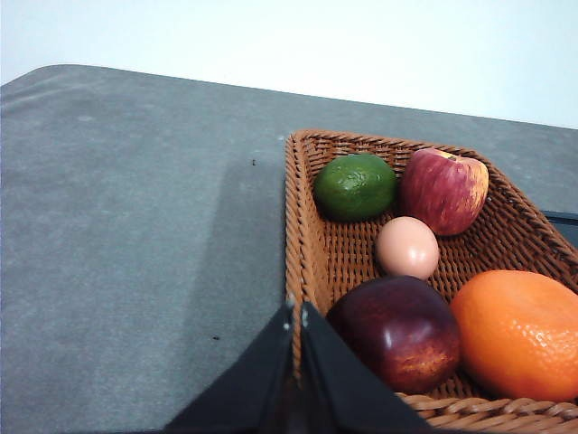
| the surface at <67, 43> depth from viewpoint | 25.9in |
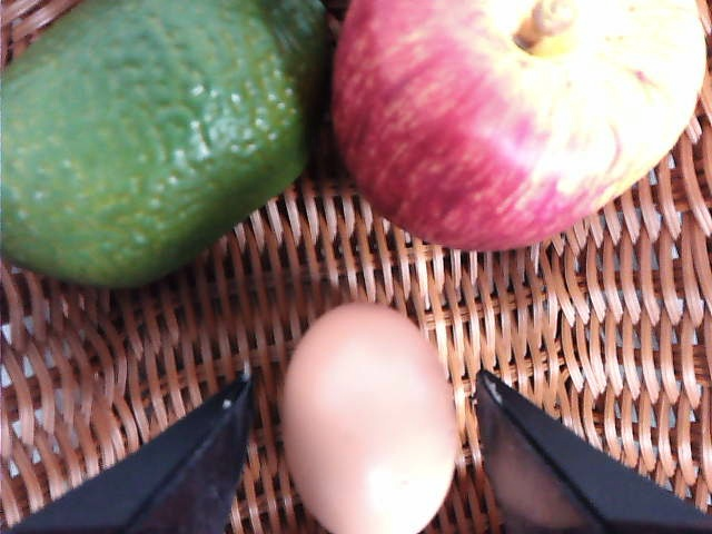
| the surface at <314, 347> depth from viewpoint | 4.6in |
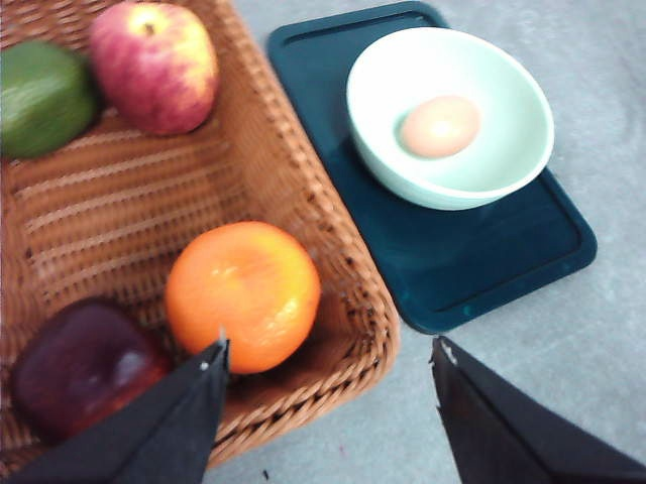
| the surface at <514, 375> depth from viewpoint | 11.6in |
